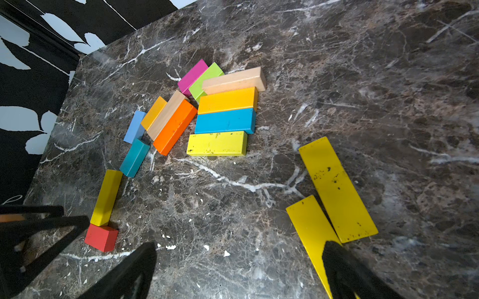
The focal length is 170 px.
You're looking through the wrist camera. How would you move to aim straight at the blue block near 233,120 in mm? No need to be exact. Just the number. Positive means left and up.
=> [6, 23]
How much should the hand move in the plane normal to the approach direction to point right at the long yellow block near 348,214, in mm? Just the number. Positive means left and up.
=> [-98, -24]
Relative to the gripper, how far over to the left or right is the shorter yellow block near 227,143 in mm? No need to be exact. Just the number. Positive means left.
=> 15
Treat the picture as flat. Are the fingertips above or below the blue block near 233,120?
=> below
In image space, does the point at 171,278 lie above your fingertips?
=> no
